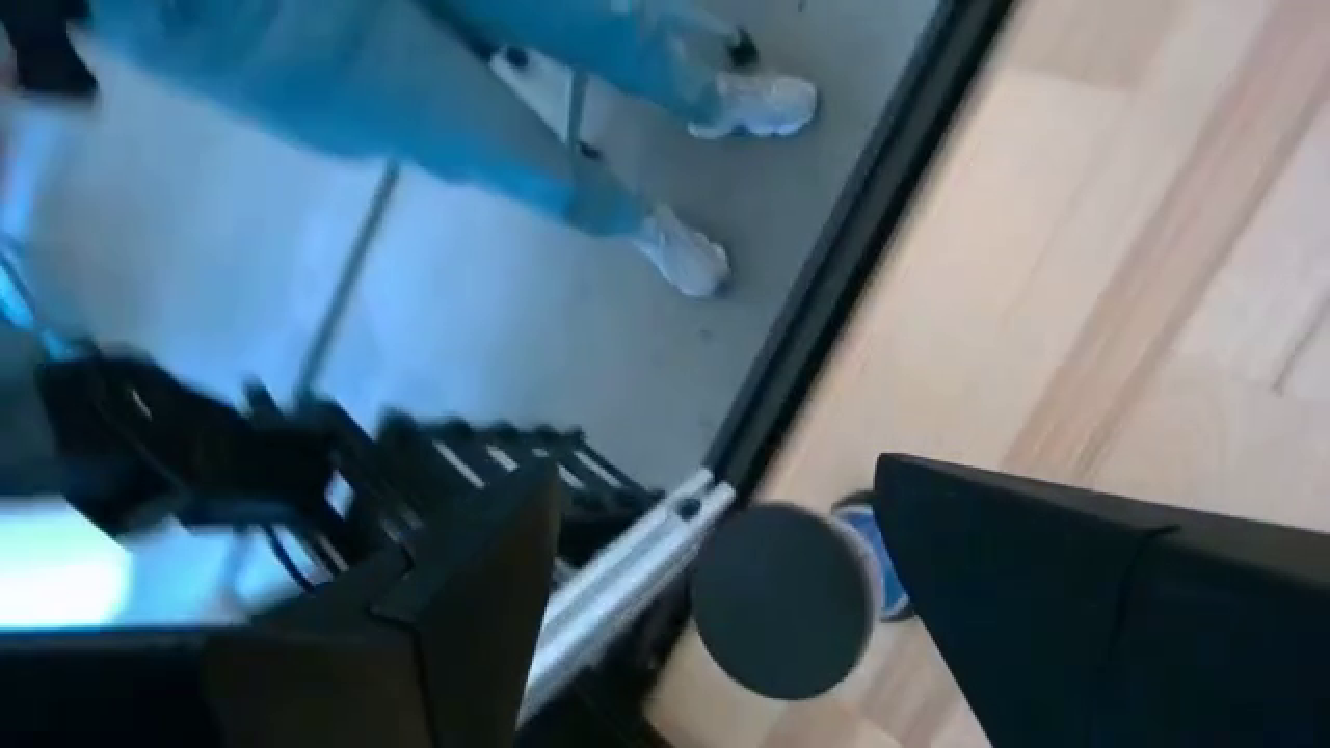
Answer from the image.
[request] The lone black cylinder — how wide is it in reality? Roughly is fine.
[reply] Probably around 0.04 m.
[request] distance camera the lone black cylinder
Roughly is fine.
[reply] Maybe 0.16 m.
